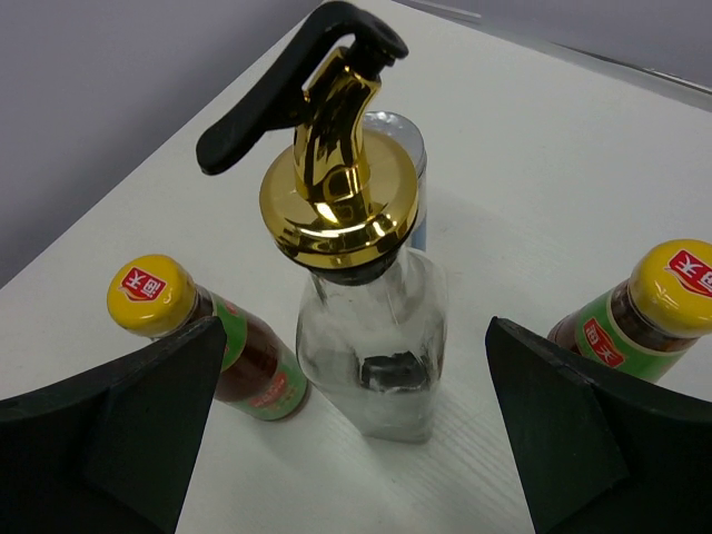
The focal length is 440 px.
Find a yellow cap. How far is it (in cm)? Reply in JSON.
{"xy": [151, 292], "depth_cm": 16.9}
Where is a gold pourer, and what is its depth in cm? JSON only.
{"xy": [339, 191], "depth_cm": 8.7}
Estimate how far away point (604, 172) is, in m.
0.39
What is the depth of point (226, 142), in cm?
7.1
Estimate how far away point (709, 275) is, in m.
0.14
